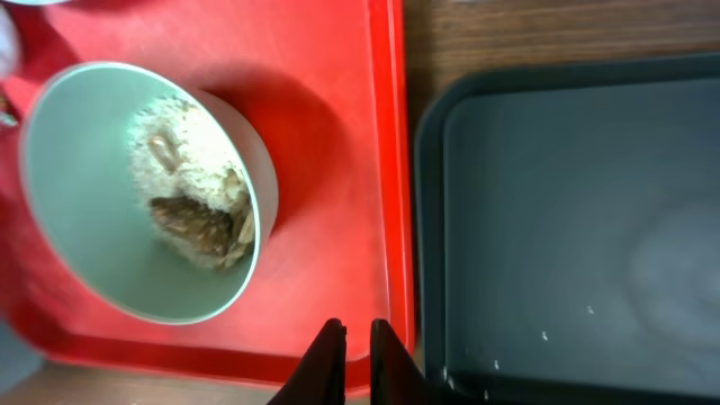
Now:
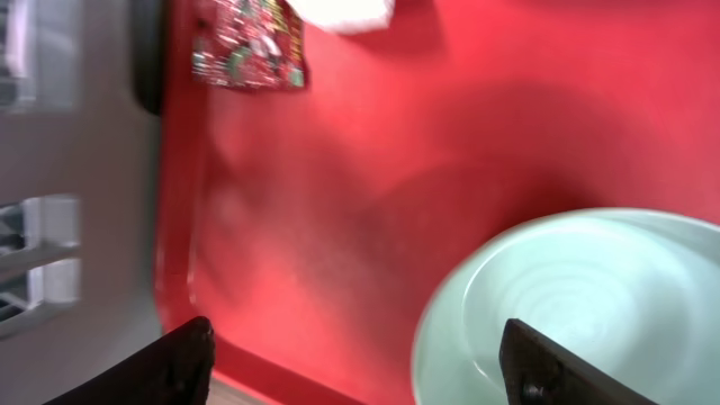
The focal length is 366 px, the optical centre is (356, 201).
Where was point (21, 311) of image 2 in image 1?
out of view
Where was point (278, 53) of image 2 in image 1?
out of view
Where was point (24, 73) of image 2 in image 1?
out of view
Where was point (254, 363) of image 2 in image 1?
[95, 338]
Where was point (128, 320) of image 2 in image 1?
out of view
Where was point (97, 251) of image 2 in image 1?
out of view
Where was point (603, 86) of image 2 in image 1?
[178, 48]
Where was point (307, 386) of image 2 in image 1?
[134, 342]
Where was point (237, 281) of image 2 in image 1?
[56, 280]
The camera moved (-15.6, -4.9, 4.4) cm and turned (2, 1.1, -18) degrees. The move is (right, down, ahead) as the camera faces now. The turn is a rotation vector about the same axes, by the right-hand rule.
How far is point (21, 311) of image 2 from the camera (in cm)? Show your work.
Same point in image 1: out of view, so can't triangulate
Depth by eye ≈ 15.5 cm
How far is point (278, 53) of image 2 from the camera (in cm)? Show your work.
Same point in image 1: out of view, so can't triangulate
Depth by eye ≈ 15.9 cm
